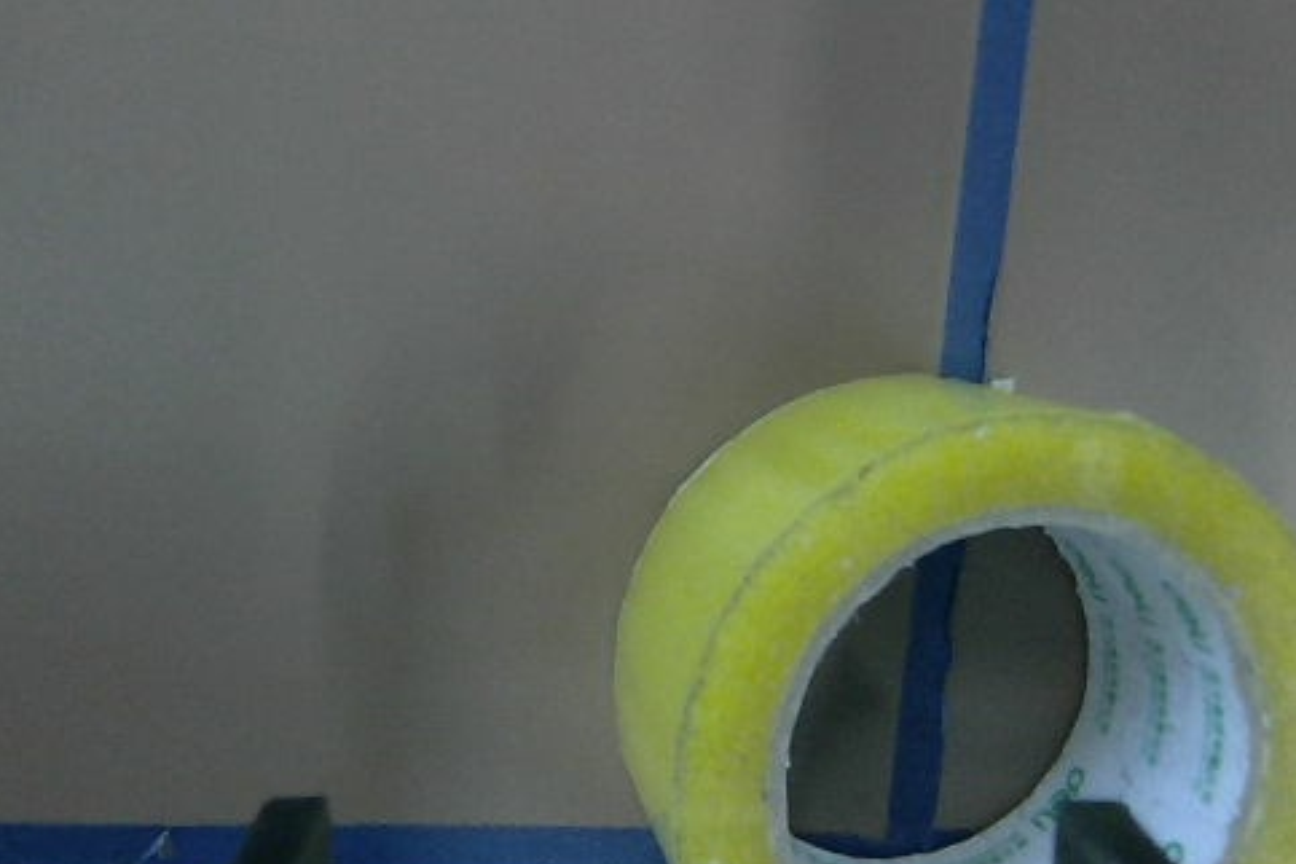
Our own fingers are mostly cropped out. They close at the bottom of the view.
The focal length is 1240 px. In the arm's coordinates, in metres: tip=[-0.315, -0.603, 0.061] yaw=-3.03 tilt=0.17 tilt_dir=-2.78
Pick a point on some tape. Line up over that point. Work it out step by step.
Tape: at (1214, 704)
Spot straight below the gripper: (627, 730)
Offset right in the image ≈ 0.099 m
Offset up in the image ≈ -0.001 m
Image right, in the arm's axes = (cos(yaw), sin(yaw)) = (cos(-3.03), sin(-3.03)) = (-0.994, -0.111)
Image up, in the arm's axes = (-sin(yaw), cos(yaw)) = (0.111, -0.994)
Move = offset right × image right + offset up × image up = 0.099 × (-0.994, -0.111) + (-0.001) × (0.111, -0.994) = (-0.099, -0.010) m
Goal = tip + move = (-0.315, -0.603) + (-0.099, -0.010) = (-0.414, -0.613) m
Distance to move = √((-0.099)² + (-0.010)²) = 0.100 m
Already lined up (within 0.02 m)? 0.100 ≥ 0.02, so no
